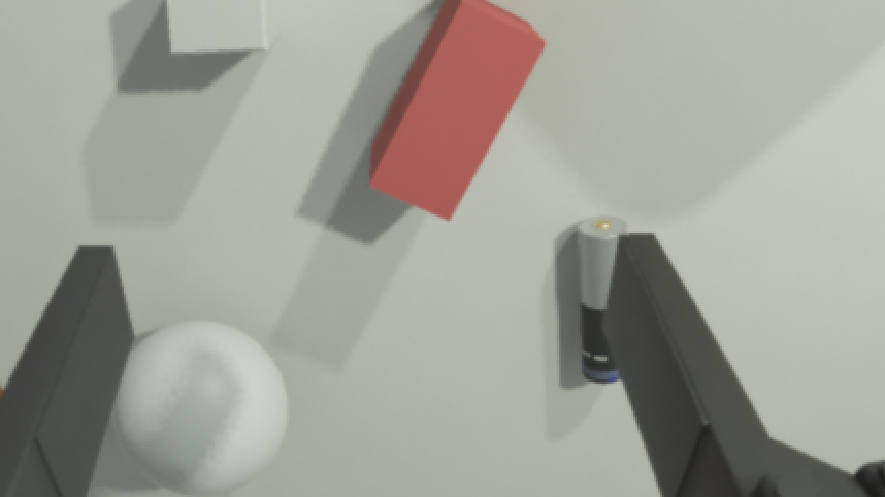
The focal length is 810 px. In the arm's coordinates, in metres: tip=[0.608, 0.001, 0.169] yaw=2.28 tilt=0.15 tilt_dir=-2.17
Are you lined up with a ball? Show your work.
Ball: pixel (201, 409)
Where the gripper would land: (380, 63)
Gap right in the image ≈ -0.060 m
Gap up in the image ≈ -0.101 m
Image right, in the arm's axes = (cos(yaw), sin(yaw)) = (cos(2.28), sin(2.28)) = (-0.651, 0.759)
Image up, in the arm's axes = (-sin(yaw), cos(yaw)) = (-0.759, -0.651)
Move = gap right * image right + gap up * image up = -0.060 * (-0.651, 0.759) + (-0.101) * (-0.759, -0.651) = (0.116, 0.020) m
Target = tip + move = (0.608, 0.001) + (0.116, 0.020) = (0.724, 0.021) m
Length of the move = sqrt(0.116^2 + 0.020^2) = 0.118 m
Lined up (within 0.02 m)? 0.118 >= 0.02, so no
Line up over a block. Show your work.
Block: pixel (452, 104)
Where the gripper would land: (380, 63)
Gap right in the image ≈ 0.022 m
Gap up in the image ≈ -0.003 m
Image right, in the arm's axes = (cos(yaw), sin(yaw)) = (cos(2.28), sin(2.28)) = (-0.651, 0.759)
Image up, in the arm's axes = (-sin(yaw), cos(yaw)) = (-0.759, -0.651)
Move = gap right * image right + gap up * image up = 0.022 * (-0.651, 0.759) + (-0.003) * (-0.759, -0.651) = (-0.012, 0.019) m
Target = tip + move = (0.608, 0.001) + (-0.012, 0.019) = (0.596, 0.020) m
Length of the move = sqrt((-0.012)^2 + 0.019^2) = 0.022 m
Lined up to begin with (within 0.02 m)? 0.022 >= 0.02, so no
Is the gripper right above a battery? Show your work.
Battery: pixel (593, 293)
Where the gripper would land: (380, 63)
Gap right in the image ≈ 0.077 m
Gap up in the image ≈ -0.082 m
Image right, in the arm's axes = (cos(yaw), sin(yaw)) = (cos(2.28), sin(2.28)) = (-0.651, 0.759)
Image up, in the arm's axes = (-sin(yaw), cos(yaw)) = (-0.759, -0.651)
Move = gap right * image right + gap up * image up = 0.077 * (-0.651, 0.759) + (-0.082) * (-0.759, -0.651) = (0.012, 0.112) m
Target = tip + move = (0.608, 0.001) + (0.012, 0.112) = (0.620, 0.113) m
Length of the move = sqrt(0.012^2 + 0.112^2) = 0.113 m
Lined up (within 0.02 m)? 0.113 >= 0.02, so no
